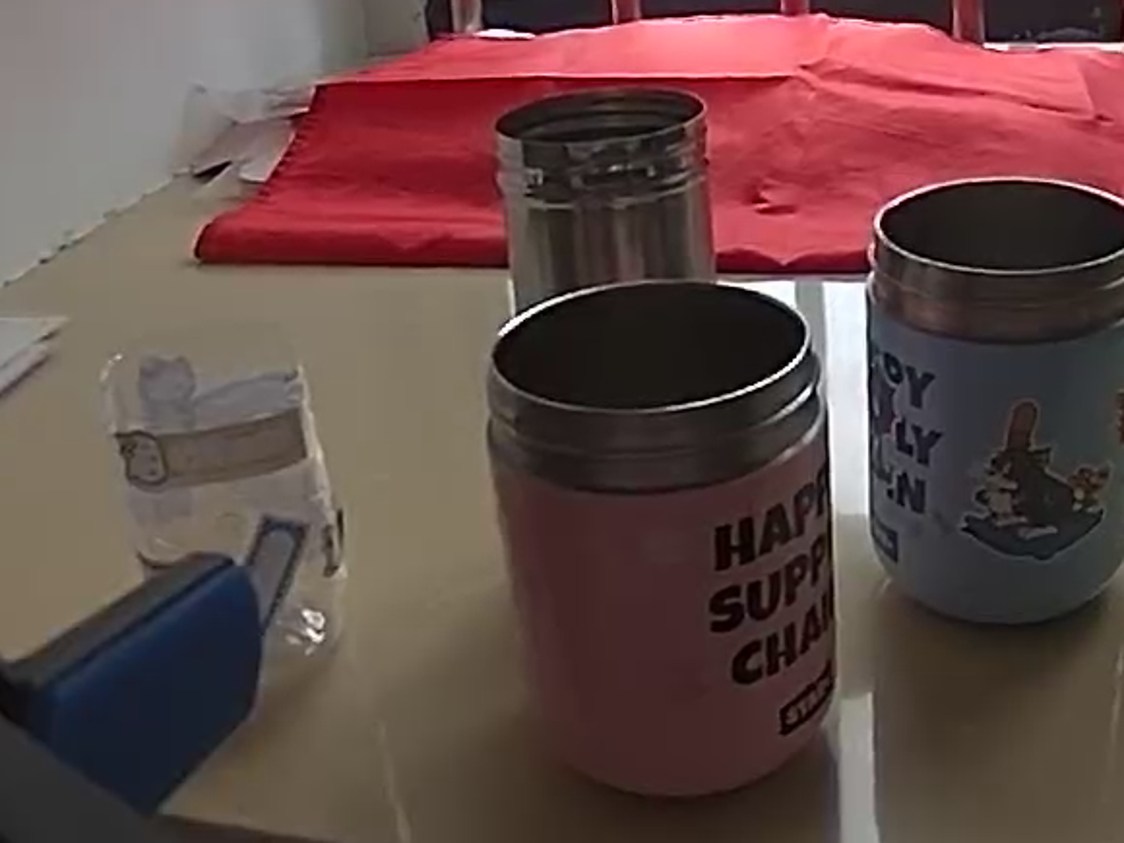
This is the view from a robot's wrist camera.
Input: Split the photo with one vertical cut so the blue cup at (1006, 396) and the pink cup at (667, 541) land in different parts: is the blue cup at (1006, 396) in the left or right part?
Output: right
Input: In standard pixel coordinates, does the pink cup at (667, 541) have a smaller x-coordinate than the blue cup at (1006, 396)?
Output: yes
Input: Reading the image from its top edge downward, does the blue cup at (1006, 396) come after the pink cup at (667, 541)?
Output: no
